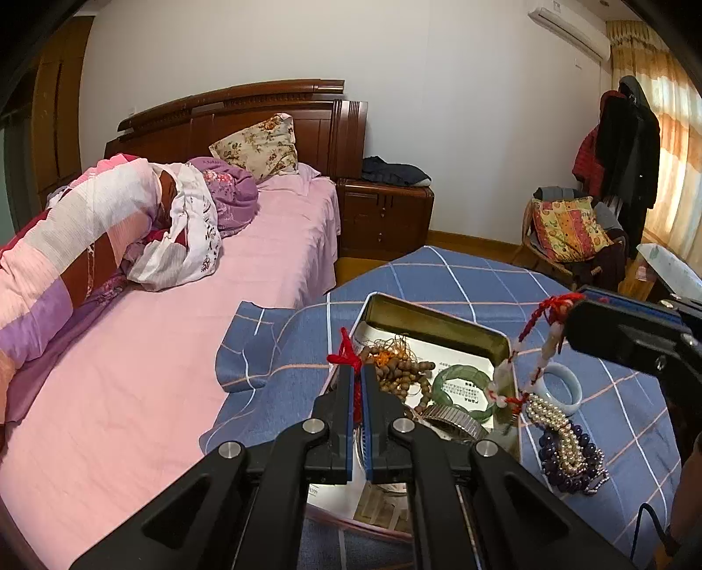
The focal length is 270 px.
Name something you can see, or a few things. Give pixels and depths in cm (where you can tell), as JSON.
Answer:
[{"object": "open tin", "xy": [439, 327], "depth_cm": 26.1}, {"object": "red-cord necklace", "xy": [546, 351]}]

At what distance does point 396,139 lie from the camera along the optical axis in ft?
4.939

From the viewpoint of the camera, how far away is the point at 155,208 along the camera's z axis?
567 millimetres

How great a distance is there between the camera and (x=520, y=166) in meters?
1.543

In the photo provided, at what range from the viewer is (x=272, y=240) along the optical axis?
0.772 m

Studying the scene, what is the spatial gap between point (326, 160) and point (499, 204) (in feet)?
4.333

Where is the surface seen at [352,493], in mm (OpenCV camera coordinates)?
(-1, 128, 149)

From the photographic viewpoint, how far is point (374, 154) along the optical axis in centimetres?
157.7

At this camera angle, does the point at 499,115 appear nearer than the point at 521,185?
Yes

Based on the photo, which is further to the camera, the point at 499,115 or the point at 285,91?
the point at 499,115

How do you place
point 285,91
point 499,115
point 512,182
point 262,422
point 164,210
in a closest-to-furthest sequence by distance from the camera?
point 262,422 → point 164,210 → point 285,91 → point 499,115 → point 512,182

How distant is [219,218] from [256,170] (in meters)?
0.556

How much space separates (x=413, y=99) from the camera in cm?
133.3

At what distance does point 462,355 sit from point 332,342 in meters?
0.133

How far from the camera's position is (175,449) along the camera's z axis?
0.270 metres

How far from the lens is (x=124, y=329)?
41.9 cm

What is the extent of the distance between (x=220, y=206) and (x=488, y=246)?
1926 mm

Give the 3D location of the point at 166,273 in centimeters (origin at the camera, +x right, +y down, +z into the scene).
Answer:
(-44.5, -6.9, 52.8)
